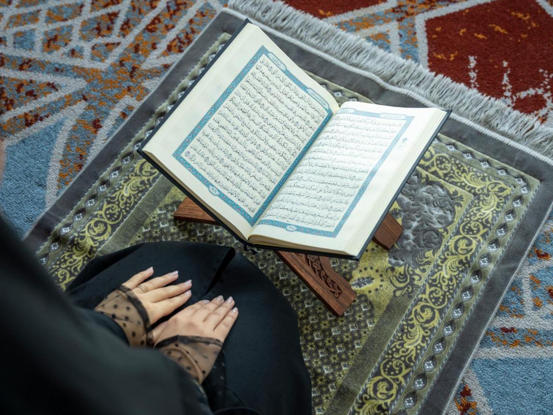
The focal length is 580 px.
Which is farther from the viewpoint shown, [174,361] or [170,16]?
[170,16]

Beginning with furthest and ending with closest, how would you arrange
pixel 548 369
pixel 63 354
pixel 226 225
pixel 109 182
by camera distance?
pixel 109 182 > pixel 548 369 > pixel 226 225 > pixel 63 354

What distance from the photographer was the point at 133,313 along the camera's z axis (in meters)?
0.97

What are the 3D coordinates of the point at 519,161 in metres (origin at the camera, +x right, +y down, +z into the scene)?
(0.61, -0.12, 1.45)

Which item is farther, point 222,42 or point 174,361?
point 222,42

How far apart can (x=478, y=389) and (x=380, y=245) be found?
15.2 inches

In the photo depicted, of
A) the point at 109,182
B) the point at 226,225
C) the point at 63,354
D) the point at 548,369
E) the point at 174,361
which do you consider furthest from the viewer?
the point at 109,182

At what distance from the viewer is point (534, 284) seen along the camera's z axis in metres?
1.35

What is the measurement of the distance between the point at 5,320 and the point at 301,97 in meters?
0.76

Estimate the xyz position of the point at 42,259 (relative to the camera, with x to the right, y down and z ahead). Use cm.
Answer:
(-59, 13, 146)

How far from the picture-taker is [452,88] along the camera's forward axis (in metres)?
1.52

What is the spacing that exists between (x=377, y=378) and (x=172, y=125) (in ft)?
2.38

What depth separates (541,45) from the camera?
1559mm

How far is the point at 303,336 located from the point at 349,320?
0.38 ft

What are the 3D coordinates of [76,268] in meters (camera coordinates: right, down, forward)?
(-0.50, 0.15, 1.45)

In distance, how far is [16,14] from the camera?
1.77 meters

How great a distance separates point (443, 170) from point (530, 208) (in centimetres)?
23

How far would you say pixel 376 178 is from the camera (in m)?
0.99

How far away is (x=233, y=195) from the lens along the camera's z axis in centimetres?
106

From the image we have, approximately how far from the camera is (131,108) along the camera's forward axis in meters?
1.61

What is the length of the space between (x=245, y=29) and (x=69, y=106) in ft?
2.47

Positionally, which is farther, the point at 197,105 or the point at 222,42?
the point at 222,42

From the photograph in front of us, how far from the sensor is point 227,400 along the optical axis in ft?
2.95
